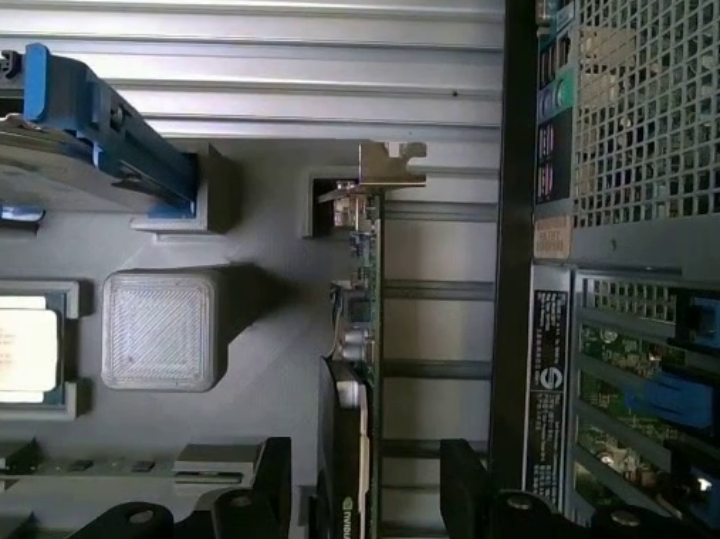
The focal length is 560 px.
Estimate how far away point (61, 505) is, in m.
0.266
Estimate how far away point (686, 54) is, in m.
0.152
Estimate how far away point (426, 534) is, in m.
0.276
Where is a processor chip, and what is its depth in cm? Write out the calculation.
Pixel: (13, 342)
Edges: (11, 391), (13, 309)
Span in the image = sqrt((13 - 11)^2 + (391 - 309)^2) = 82 px
Physical span: about 3.8 cm
Depth = focal length * physical span / span in the image = 560 * 3.8 / 82 = 26.0 cm
